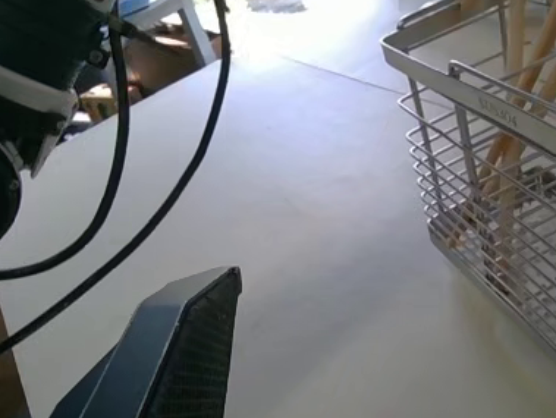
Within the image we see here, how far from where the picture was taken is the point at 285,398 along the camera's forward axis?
0.309 meters

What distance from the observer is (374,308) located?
0.340 m

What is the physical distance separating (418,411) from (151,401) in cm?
23.9

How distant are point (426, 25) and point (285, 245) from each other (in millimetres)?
189

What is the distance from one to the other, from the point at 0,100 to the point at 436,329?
23.7 cm

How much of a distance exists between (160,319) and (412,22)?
0.251m

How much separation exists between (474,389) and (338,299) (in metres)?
0.107

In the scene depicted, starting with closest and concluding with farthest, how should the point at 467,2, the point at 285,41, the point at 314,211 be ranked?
the point at 467,2 < the point at 314,211 < the point at 285,41

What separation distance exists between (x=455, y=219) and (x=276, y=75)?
419 mm

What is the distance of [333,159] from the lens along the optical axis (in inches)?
19.59

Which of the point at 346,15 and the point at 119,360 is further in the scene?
the point at 346,15

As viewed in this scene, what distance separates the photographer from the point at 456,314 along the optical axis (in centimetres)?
31.3

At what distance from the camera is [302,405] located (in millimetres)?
301

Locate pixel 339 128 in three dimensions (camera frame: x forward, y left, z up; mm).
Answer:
(541, -57, 74)

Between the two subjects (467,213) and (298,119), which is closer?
(467,213)

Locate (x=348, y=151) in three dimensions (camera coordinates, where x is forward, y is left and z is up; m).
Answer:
(0.499, -0.061, 0.048)

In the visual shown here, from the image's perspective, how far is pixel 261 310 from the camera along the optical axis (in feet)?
1.223

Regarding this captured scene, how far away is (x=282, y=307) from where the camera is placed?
1.211 feet

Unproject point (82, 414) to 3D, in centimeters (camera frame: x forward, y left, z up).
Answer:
(6.2, 2.1, -2.2)

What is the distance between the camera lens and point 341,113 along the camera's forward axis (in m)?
0.564

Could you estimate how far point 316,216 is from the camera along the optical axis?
437mm

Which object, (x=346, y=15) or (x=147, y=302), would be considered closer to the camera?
(x=147, y=302)

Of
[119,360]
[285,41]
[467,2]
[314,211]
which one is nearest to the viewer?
[119,360]
